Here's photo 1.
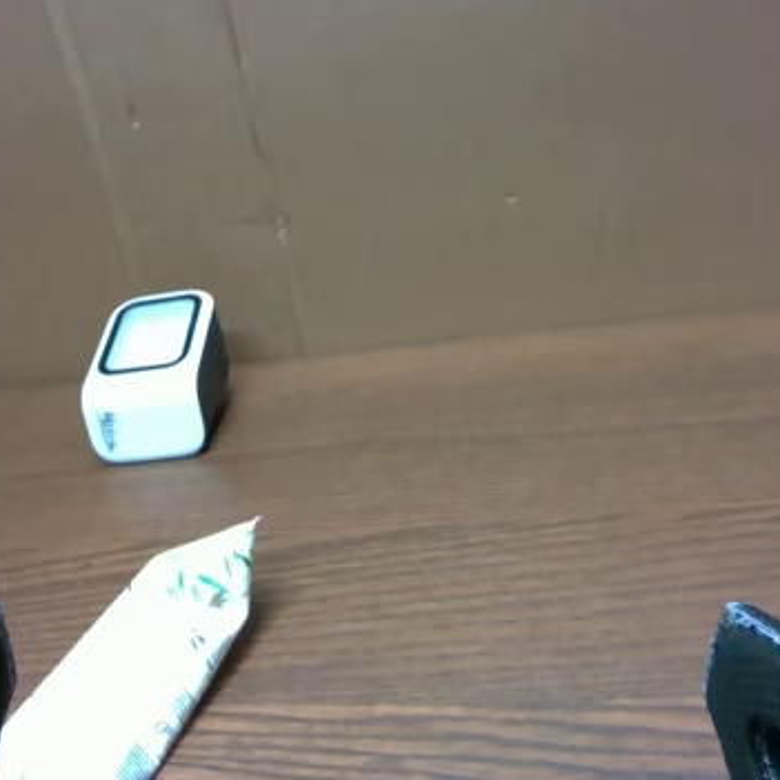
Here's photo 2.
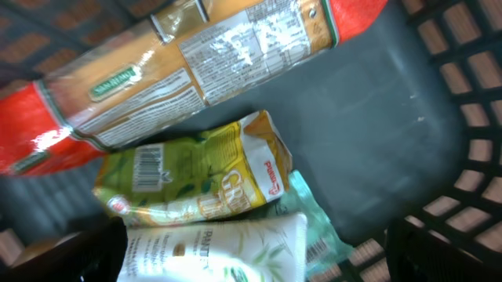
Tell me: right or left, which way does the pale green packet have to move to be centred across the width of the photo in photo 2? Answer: Left
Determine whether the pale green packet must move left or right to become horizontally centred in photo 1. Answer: Right
